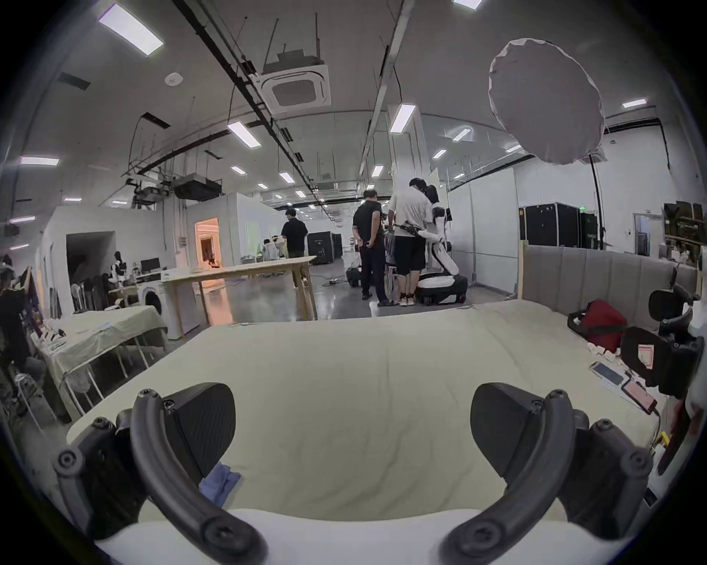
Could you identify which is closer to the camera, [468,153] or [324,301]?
[324,301]

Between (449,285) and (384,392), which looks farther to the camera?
(449,285)

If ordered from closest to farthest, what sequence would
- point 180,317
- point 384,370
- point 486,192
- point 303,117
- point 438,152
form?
point 384,370 < point 180,317 < point 486,192 < point 303,117 < point 438,152

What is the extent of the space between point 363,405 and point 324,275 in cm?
530.5

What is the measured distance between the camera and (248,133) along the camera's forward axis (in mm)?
3183

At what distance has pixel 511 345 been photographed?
0.615 m

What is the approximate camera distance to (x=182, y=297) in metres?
2.005

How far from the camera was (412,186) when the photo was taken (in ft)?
8.088

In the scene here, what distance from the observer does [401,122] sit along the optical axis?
3506 millimetres

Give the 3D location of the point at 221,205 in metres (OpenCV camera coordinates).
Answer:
(-4.523, -2.655, 5.948)

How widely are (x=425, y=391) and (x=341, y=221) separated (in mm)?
7836

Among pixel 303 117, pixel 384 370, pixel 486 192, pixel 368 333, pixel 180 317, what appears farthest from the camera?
pixel 303 117

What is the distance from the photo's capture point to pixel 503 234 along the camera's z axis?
2409 mm

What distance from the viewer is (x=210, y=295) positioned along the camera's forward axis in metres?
4.630

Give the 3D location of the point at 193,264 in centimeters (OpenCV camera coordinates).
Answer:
(-585.1, -69.0, 615.9)

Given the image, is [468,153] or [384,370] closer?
[384,370]

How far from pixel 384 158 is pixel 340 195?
2.432m

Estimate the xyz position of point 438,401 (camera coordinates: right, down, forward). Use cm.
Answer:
(21.3, 29.8, 44.7)

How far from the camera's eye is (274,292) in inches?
173.65

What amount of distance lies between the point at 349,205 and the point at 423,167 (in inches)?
129.83

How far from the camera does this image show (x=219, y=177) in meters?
6.010

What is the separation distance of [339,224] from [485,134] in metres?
6.815

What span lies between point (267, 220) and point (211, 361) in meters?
8.025
